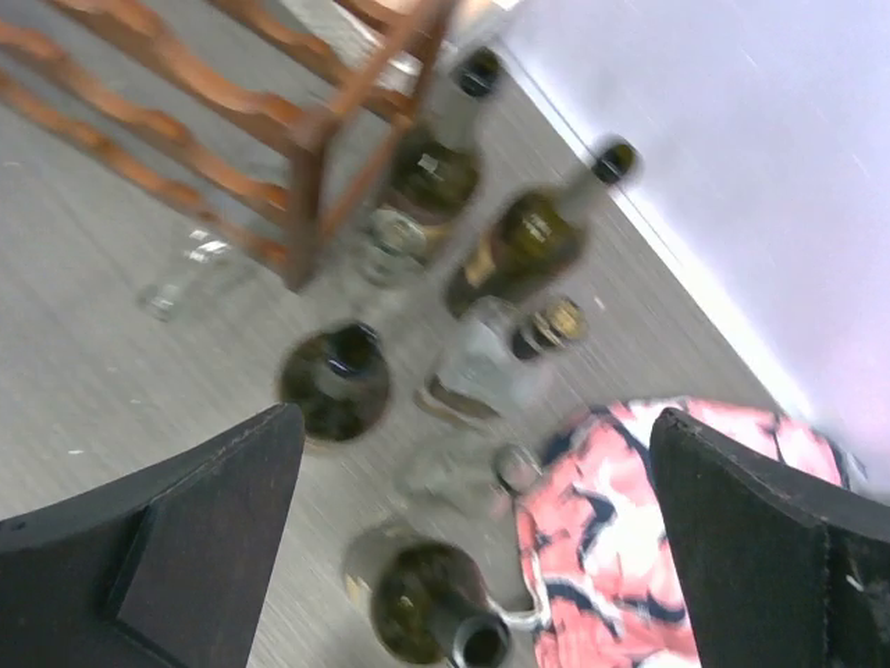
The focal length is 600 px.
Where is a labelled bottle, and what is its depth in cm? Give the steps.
Position in the image: (488, 379)
Edges: (459, 327), (546, 389)
Apparent size = sqrt((546 - 459)**2 + (389 - 327)**2) = 107 px
Real size ~ 7.5 cm
Distance = focal length * real size / apparent size = 600 * 7.5 / 107 = 42.1 cm
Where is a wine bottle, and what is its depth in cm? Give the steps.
Position in the image: (529, 247)
Edges: (513, 201), (574, 262)
Apparent size = sqrt((574 - 513)**2 + (262 - 201)**2) = 86 px
Real size ~ 6.5 cm
Distance = focal length * real size / apparent size = 600 * 6.5 / 86 = 45.3 cm
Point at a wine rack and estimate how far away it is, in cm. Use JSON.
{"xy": [292, 128], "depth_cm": 33.2}
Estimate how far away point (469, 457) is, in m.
0.592
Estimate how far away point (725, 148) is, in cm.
60.7
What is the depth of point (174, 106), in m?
0.580
